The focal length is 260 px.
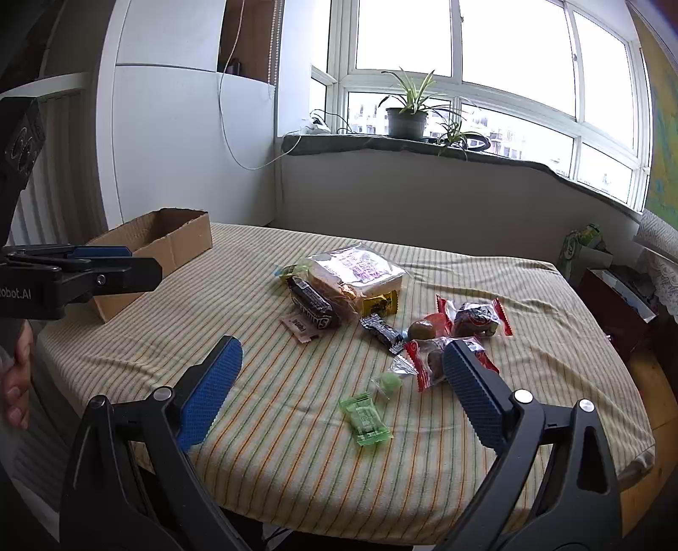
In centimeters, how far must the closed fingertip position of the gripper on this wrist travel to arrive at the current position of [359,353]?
11.2

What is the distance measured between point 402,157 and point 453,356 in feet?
2.528

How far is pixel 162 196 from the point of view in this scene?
460 mm

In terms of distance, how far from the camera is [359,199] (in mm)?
847

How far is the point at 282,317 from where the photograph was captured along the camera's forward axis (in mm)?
271

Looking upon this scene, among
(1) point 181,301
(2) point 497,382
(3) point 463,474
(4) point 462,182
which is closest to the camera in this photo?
(2) point 497,382

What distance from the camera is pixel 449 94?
117.6 cm

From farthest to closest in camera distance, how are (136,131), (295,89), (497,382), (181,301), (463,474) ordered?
(295,89)
(136,131)
(181,301)
(463,474)
(497,382)

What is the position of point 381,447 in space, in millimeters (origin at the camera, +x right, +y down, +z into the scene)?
(29, 124, 148)

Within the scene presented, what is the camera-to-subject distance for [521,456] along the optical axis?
38 mm

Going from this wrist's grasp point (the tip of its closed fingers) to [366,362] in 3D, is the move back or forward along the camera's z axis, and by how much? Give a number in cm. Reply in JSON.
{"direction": "forward", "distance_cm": 9.2}

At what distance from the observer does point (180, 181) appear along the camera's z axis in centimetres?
50.1

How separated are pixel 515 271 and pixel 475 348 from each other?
0.273m

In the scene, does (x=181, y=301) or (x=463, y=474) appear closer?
(x=463, y=474)

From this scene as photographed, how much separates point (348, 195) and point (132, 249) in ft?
2.181

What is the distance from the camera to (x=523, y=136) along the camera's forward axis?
3.801 feet

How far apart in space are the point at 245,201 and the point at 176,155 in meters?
0.319

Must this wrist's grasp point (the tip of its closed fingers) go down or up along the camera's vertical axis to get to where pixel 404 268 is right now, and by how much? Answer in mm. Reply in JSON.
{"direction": "up", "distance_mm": 36}

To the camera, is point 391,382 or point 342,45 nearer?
point 391,382

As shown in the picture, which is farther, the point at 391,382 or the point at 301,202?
the point at 301,202

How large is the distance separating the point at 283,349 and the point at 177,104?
569 millimetres

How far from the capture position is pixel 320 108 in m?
1.292

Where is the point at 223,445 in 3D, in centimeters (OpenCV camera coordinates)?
(-8.1, 12.4, 13.7)

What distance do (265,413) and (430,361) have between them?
0.449ft

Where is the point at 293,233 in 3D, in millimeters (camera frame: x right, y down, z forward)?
(-88, -65, 484)

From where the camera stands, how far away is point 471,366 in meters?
0.082

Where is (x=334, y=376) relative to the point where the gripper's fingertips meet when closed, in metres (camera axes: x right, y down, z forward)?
(-0.006, 0.055, 0.078)
